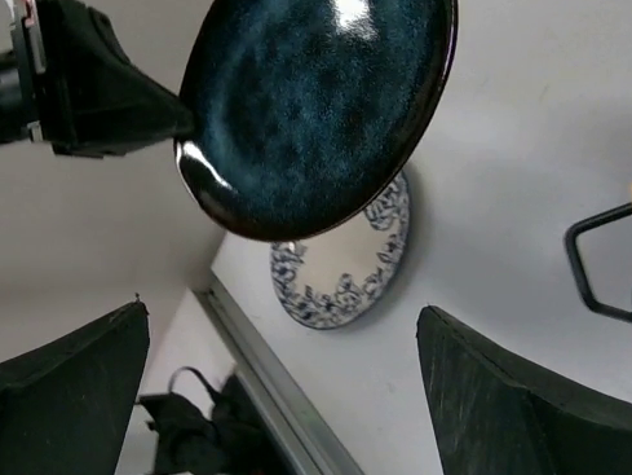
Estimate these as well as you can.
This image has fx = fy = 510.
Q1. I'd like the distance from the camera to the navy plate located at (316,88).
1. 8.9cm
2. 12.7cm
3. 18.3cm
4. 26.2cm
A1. 4

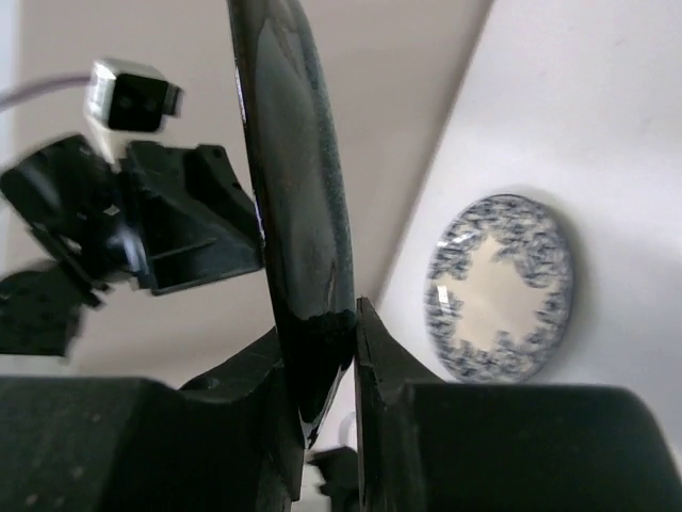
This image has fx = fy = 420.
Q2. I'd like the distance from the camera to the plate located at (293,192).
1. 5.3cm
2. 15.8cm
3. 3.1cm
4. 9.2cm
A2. 4

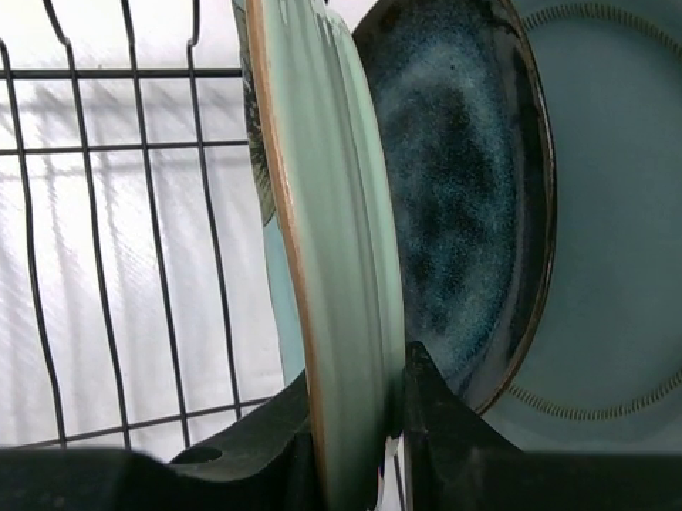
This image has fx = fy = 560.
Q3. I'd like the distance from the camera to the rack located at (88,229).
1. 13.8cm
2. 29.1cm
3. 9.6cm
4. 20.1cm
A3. 2

